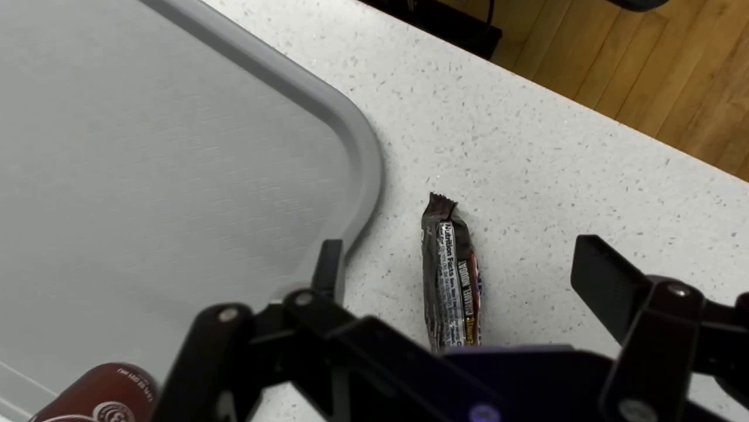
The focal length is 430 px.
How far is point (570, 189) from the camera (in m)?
0.267
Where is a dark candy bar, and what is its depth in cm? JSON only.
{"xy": [450, 275], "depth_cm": 25.3}
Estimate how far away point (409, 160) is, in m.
0.268
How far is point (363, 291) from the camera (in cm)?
28.4
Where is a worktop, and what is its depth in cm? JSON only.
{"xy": [544, 176], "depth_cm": 26.7}
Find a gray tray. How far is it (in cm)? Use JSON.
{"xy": [175, 146], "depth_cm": 26.9}
